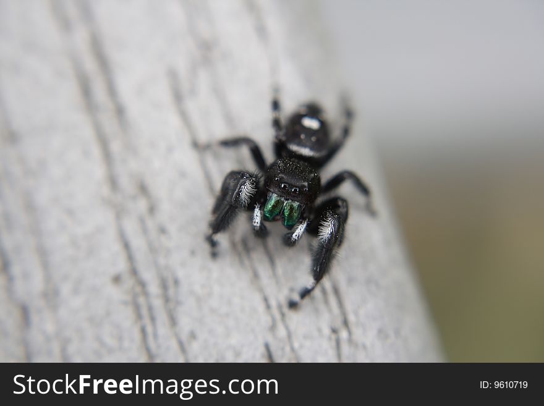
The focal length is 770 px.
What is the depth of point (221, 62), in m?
0.048
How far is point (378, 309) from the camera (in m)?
0.042
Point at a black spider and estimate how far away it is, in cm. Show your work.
Pixel: (292, 186)
Edges: (290, 305), (303, 105)
Span in the image = sqrt((303 - 290)^2 + (305 - 105)^2) = 200 px
Physical span: about 1.3 cm
Distance from the camera = focal length * physical span / span in the image = 770 * 1.3 / 200 = 5.0 cm
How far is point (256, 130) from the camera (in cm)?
5.0
